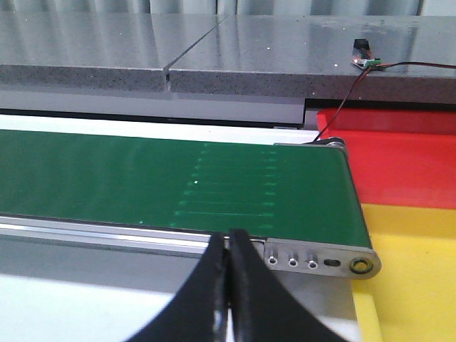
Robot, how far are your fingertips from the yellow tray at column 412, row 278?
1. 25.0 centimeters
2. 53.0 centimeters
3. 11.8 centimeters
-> 1
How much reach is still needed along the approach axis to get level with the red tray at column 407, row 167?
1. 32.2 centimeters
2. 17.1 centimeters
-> 1
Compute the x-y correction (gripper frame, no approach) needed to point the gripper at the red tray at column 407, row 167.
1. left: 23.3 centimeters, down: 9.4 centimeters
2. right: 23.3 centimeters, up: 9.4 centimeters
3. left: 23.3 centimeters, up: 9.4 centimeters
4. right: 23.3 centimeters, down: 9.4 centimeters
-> 4
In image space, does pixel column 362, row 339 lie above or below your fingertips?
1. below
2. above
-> 1
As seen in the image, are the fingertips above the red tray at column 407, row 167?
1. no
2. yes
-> 1
